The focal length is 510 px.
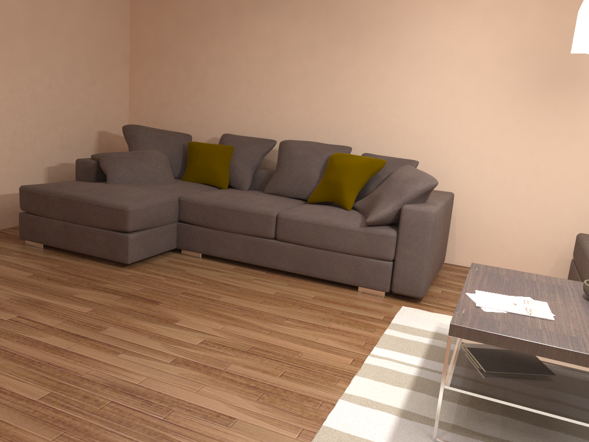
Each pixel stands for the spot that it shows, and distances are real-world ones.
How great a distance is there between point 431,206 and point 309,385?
1.85 m

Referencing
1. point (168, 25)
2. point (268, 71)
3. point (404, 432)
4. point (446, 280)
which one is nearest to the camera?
point (404, 432)

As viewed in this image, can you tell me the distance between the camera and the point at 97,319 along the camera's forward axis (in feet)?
10.6

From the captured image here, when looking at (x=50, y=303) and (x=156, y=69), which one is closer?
(x=50, y=303)

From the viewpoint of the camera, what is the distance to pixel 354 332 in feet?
11.0

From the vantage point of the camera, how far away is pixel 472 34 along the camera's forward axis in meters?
4.80

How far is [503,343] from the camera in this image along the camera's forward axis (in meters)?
2.07

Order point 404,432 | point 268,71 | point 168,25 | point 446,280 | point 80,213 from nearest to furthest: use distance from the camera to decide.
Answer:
point 404,432, point 80,213, point 446,280, point 268,71, point 168,25

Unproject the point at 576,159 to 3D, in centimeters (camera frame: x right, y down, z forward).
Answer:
(256, -56, 462)

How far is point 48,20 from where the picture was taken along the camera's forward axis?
5.26 metres

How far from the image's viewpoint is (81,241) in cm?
435

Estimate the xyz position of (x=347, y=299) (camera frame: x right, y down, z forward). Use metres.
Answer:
(0.41, 0.61, 3.94)

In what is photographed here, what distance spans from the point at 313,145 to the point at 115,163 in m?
1.93

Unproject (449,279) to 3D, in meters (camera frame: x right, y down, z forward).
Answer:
(1.42, 0.54, 4.68)

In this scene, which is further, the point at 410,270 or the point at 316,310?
the point at 410,270

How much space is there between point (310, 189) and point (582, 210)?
250 centimetres

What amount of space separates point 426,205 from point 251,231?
148 cm

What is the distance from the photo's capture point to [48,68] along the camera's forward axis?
5.34 meters

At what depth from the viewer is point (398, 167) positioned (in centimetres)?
457

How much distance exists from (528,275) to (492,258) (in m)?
2.17

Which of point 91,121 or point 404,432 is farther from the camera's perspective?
point 91,121

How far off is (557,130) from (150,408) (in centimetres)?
419

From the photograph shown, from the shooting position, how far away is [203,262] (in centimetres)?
459
